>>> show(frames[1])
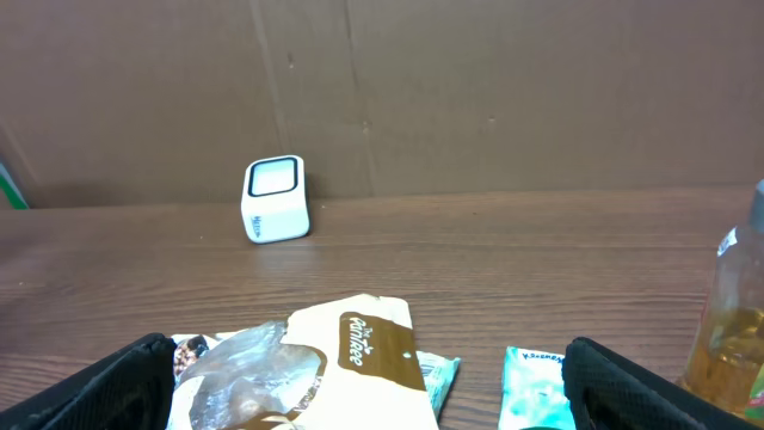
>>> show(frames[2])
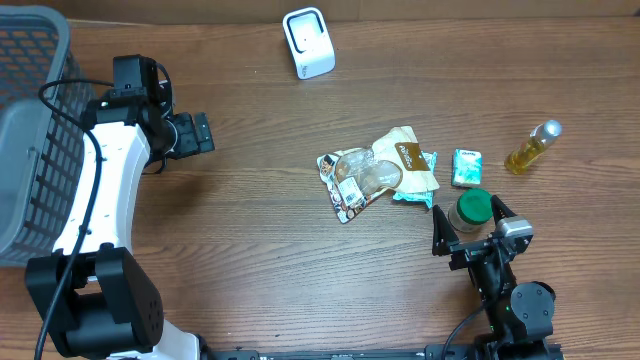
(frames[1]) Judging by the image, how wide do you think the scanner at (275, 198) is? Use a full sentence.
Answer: In reality, the scanner at (275, 198) is 91 millimetres wide.
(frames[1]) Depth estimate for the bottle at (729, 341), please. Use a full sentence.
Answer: In camera coordinates, the bottle at (729, 341) has a depth of 211 millimetres.
